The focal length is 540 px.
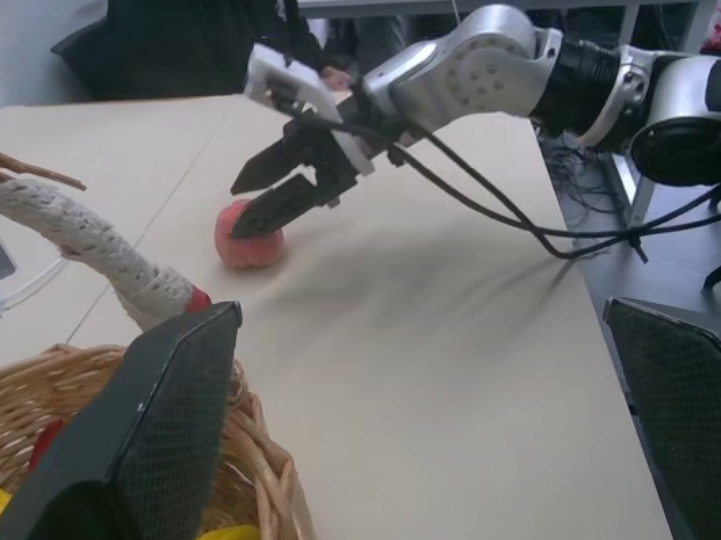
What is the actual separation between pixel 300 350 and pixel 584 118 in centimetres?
25.3

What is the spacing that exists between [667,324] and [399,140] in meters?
0.324

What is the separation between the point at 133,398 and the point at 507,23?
0.342 meters

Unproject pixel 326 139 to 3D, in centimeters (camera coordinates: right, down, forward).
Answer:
(-2.4, -9.2, 37.8)

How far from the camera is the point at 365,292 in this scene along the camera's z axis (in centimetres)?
42.4

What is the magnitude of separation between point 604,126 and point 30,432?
38.9 cm

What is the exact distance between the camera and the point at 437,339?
37.9 centimetres

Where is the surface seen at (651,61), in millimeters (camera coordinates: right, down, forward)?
(191, -137, 352)

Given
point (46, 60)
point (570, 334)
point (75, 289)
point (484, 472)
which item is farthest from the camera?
point (46, 60)

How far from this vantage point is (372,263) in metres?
0.451

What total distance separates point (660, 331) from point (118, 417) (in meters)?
0.080

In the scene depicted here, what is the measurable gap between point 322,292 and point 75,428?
368 millimetres

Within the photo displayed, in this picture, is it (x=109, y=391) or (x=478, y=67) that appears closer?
(x=109, y=391)

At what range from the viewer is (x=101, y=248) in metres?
0.165

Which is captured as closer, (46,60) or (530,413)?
(530,413)

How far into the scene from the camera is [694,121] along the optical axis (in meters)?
0.323

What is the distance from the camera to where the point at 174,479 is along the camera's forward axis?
6.8cm

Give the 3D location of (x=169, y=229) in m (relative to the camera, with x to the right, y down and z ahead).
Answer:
(-0.189, -0.039, 0.530)

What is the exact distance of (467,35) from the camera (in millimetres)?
337

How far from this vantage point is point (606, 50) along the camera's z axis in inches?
13.86

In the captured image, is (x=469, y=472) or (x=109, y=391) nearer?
(x=109, y=391)

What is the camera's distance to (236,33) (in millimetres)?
929

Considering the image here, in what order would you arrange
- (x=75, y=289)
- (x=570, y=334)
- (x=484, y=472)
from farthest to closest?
(x=75, y=289)
(x=570, y=334)
(x=484, y=472)
